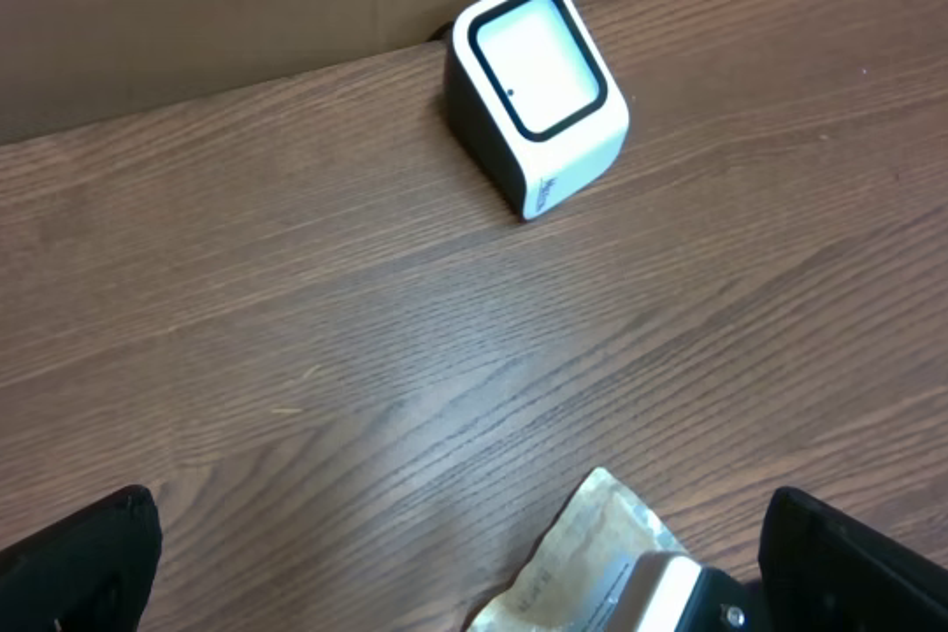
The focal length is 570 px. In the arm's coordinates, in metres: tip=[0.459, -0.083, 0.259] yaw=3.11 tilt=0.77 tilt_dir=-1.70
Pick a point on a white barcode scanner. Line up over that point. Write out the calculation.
White barcode scanner: at (538, 113)
Going straight down, the gripper lands at: (407, 505)
Gap right in the picture ≈ 0.071 m
Gap up in the picture ≈ 0.231 m
Picture right, in the arm's axes = (cos(yaw), sin(yaw)) = (cos(3.11), sin(3.11)) = (-1.000, 0.032)
Picture up, in the arm's axes = (-sin(yaw), cos(yaw)) = (-0.032, -1.000)
Move = gap right · picture right + gap up · picture up = 0.071 · (-1.000, 0.032) + 0.231 · (-0.032, -1.000) = (-0.078, -0.229) m
New position = tip + move = (0.459, -0.083) + (-0.078, -0.229) = (0.381, -0.312) m
Length of the move = √((-0.078)² + (-0.229)²) = 0.242 m
Lined up before the move (within 0.02 m)? 0.242 ≥ 0.02, so no
